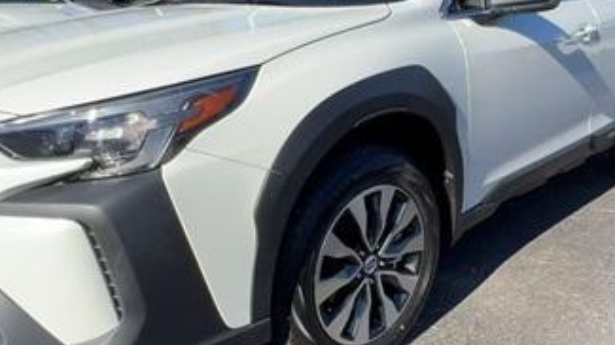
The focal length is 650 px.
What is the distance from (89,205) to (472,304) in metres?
1.89

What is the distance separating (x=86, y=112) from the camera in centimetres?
159

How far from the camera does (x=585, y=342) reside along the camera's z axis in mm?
2615

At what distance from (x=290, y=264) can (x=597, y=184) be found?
10.4 ft

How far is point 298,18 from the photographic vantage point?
226 centimetres

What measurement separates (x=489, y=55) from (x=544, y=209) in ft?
5.54

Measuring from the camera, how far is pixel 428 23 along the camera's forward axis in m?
2.41

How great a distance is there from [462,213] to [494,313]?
0.48 metres

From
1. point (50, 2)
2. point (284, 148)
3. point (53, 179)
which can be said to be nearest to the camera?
point (53, 179)

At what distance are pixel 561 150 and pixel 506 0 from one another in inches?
43.4

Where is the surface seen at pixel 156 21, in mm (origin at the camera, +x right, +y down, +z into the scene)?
(-564, -559, 2389)

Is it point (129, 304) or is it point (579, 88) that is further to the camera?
point (579, 88)

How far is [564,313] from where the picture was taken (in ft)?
9.26

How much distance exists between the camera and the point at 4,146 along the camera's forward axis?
1.59 meters

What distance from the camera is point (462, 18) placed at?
2545mm

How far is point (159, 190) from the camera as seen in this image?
1.60 metres

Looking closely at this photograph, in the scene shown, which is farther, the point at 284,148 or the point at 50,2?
the point at 50,2

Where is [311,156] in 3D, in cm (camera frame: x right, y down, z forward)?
(1, -5, 193)

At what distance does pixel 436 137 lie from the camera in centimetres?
246

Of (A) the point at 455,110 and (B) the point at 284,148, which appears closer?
(B) the point at 284,148

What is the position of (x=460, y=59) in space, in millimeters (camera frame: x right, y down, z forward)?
(575, -426, 2490)

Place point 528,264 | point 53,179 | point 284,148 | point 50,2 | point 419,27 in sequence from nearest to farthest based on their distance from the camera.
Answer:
1. point 53,179
2. point 284,148
3. point 419,27
4. point 528,264
5. point 50,2

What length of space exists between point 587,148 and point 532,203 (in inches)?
24.4
